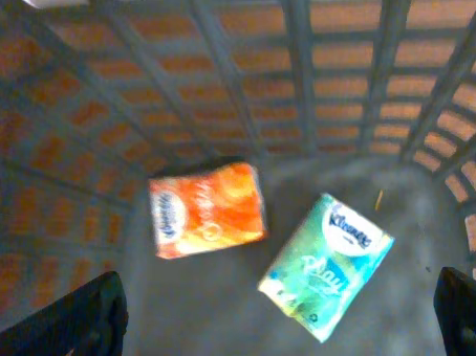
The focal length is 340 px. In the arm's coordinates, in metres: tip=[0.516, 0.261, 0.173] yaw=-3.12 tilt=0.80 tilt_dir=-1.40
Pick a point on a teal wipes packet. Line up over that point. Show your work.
Teal wipes packet: pixel (328, 260)
Spot straight below the gripper: (309, 286)
Error right in the image ≈ 0.011 m
Error up in the image ≈ 0.015 m
Image right, in the arm's axes = (cos(yaw), sin(yaw)) = (cos(-3.12), sin(-3.12)) = (-1.000, -0.022)
Image up, in the arm's axes = (-sin(yaw), cos(yaw)) = (0.022, -1.000)
Move = error right * image right + error up * image up = 0.011 * (-1.000, -0.022) + 0.015 * (0.022, -1.000) = (-0.011, -0.015) m
New position = tip + move = (0.516, 0.261) + (-0.011, -0.015) = (0.505, 0.246) m
Length of the move = sqrt((-0.011)^2 + (-0.015)^2) = 0.019 m
Lined up before moving (within 0.02 m)? 0.019 < 0.02, so yes
